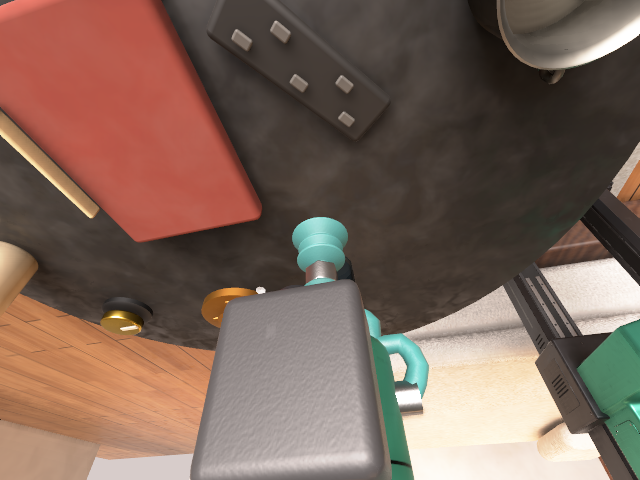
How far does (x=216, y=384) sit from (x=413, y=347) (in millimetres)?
58

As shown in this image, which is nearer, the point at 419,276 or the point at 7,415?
the point at 419,276

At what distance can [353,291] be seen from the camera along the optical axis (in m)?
0.064

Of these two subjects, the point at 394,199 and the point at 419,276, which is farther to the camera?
the point at 419,276

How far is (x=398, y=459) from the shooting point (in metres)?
0.068

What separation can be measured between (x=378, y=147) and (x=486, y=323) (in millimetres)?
1258

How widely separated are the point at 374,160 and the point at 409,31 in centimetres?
11.3

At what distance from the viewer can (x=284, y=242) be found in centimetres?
39.9

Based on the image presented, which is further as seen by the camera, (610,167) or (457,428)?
(457,428)

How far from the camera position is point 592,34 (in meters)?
0.197

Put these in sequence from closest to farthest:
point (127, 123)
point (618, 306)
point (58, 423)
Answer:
point (127, 123) → point (618, 306) → point (58, 423)

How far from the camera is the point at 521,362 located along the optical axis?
1234 millimetres

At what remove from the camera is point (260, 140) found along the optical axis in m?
0.293

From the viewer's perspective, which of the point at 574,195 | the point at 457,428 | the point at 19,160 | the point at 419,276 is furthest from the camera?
the point at 457,428

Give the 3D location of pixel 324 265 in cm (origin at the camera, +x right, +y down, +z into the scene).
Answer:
(0.2, 1.0, 11.7)

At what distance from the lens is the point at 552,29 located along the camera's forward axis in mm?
222

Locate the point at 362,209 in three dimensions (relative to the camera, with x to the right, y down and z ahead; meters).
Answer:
(0.051, -0.036, 0.360)

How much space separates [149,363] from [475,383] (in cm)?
259.0

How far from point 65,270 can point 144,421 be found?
4.777 meters

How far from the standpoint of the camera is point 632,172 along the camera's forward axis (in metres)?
1.304

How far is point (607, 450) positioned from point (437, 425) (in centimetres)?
158.0

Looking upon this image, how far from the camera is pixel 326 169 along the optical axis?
1.046 feet

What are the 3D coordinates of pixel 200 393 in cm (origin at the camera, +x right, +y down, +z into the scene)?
(-129.5, 166.4, 327.9)
